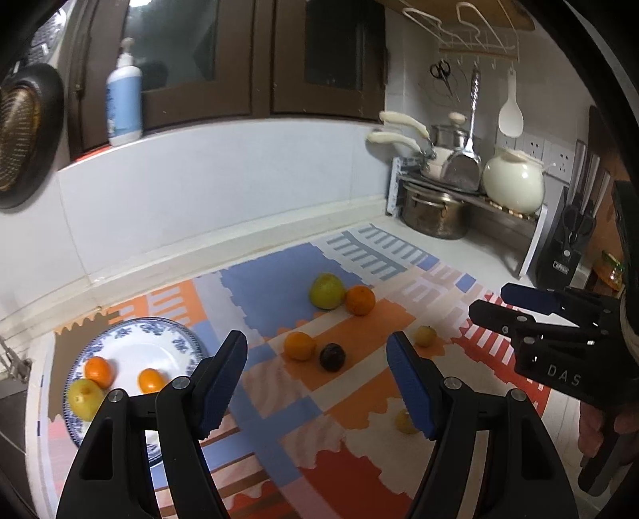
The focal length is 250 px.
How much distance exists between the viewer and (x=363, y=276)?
0.399 meters

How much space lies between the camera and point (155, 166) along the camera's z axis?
289 millimetres

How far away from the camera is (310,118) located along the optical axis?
469 mm

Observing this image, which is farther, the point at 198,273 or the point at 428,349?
the point at 198,273

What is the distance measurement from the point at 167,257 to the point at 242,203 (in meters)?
0.163

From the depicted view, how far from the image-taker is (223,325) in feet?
0.978

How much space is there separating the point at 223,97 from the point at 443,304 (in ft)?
1.714

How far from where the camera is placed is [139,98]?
9.01 inches

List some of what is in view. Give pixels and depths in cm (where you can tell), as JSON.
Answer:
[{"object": "green apple", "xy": [326, 292], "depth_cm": 31.0}, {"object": "mat", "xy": [262, 295], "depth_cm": 35.3}, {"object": "yellow-green apple", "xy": [84, 399]}, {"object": "plate", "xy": [181, 343], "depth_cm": 25.5}, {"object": "dark plum", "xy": [333, 357], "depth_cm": 24.1}]

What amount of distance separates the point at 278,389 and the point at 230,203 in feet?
1.038

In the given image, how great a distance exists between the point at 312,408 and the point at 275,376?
54 millimetres

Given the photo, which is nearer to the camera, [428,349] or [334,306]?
[428,349]

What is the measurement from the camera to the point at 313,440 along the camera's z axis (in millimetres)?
180

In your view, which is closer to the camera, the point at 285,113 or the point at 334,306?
the point at 334,306

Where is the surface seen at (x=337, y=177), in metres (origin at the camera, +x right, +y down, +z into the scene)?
(0.046, -0.207, 0.516)

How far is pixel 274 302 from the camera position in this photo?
0.341 meters

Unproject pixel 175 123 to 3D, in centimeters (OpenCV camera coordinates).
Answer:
(-24.7, -26.0, 32.0)

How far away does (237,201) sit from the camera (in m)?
0.407
